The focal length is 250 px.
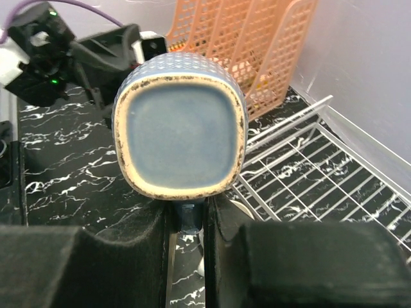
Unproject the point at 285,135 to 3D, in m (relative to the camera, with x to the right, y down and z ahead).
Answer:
(0.195, -0.050, 0.613)

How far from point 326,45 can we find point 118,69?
1.736 ft

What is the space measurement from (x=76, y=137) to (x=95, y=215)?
22.1 cm

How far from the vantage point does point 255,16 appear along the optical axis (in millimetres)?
512

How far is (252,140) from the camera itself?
1.916 ft

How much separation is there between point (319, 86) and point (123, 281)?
0.713m

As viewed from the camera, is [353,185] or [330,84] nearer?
[353,185]

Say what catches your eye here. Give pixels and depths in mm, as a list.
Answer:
- dish rack (321, 173): 551 mm
- blue-grey cup (180, 128): 88 mm
- organizer (257, 38): 560 mm

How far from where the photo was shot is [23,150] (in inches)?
22.78

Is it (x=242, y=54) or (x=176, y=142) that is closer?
(x=176, y=142)

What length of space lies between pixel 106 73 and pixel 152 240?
316mm

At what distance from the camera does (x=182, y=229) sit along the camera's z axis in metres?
0.123

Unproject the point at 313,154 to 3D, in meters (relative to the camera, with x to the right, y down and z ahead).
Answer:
(0.248, -0.005, 0.579)

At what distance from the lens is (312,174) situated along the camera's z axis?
55.0 centimetres

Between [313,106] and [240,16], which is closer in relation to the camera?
[313,106]

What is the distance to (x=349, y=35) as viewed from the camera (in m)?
0.536

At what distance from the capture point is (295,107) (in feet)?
2.205

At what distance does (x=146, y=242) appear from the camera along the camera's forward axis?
61 mm
